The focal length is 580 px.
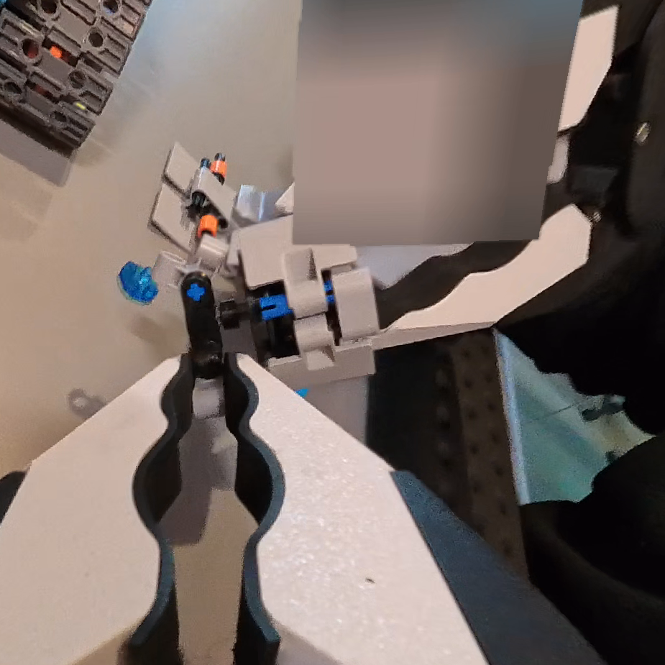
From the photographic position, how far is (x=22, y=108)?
19.3 centimetres

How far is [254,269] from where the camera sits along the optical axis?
13.4cm

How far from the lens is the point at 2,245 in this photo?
0.578 feet

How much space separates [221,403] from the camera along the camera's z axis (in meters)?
0.14

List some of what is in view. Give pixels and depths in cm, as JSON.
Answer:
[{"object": "grey block assembly", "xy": [307, 311], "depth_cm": 13.4}, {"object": "small black link", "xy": [198, 319], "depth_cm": 13.5}]

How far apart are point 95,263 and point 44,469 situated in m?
0.13

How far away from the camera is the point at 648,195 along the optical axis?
0.22 meters

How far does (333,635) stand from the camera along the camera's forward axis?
0.07 metres

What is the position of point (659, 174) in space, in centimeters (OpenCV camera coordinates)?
(9.7, -4.6, 21.7)

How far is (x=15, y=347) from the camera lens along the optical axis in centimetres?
16.1

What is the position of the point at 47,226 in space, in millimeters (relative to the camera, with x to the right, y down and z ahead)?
(-101, -37, 194)

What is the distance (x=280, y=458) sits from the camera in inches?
3.77
